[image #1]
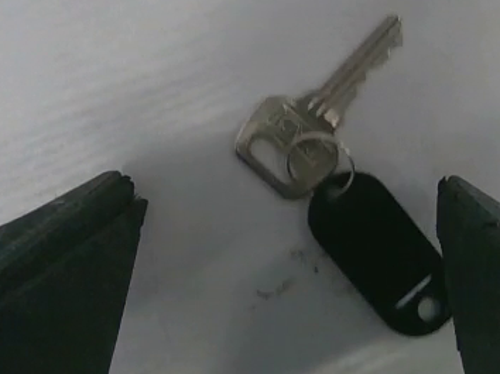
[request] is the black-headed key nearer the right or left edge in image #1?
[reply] right
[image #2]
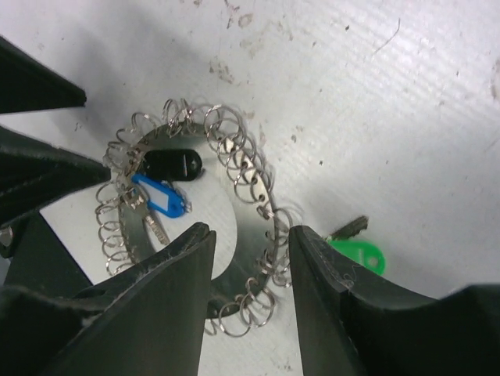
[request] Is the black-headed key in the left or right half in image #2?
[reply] left
